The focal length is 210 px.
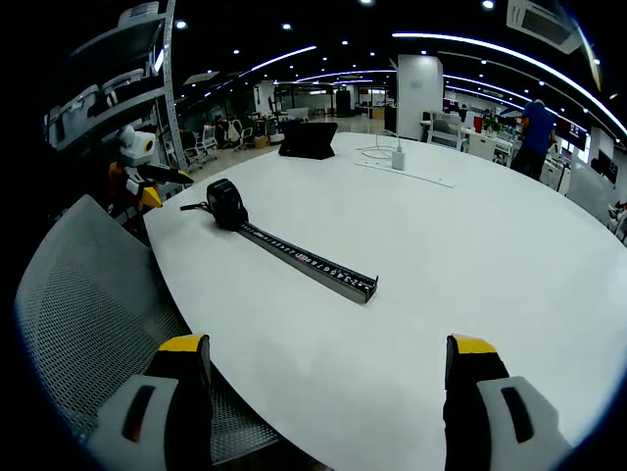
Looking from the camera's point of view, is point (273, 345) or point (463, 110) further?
point (463, 110)

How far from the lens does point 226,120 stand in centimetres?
472.7

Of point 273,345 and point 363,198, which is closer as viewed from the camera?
point 273,345

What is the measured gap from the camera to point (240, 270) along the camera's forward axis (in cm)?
27.2

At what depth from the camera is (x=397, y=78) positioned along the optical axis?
3.840 m

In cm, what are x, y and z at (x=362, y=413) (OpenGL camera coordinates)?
(3.4, -14.2, -12.5)

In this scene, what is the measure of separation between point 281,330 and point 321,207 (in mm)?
254

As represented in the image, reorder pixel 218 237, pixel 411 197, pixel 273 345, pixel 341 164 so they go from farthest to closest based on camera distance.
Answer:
pixel 341 164
pixel 411 197
pixel 218 237
pixel 273 345

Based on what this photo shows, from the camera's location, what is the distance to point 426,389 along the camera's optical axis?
133 millimetres

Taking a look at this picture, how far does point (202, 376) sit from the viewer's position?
0.064m

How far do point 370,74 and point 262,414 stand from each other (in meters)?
7.101

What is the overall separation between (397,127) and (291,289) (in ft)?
18.638

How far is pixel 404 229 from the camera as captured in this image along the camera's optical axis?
1.056 ft

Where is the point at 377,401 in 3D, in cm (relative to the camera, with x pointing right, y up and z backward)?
(4.7, -13.6, -13.2)

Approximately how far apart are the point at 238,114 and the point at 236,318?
6.686 m

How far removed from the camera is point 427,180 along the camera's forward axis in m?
0.493

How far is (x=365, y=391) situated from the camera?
142 mm
